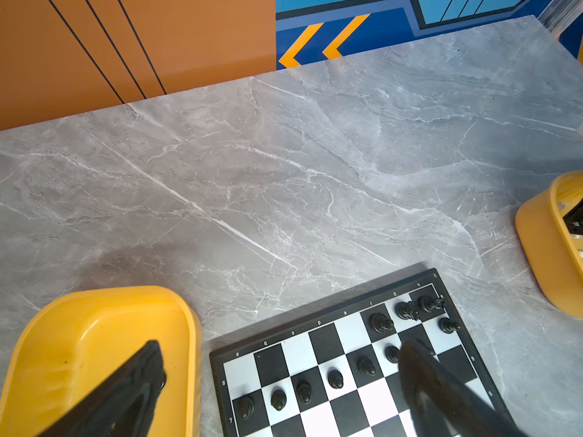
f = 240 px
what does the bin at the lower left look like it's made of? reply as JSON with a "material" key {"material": "plastic"}
How do the board near column 319, row 400 and the surface at column 420, row 385 compare, which is closer to the camera? The surface at column 420, row 385.
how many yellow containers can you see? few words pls two yellow containers
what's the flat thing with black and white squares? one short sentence It's a chessboard.
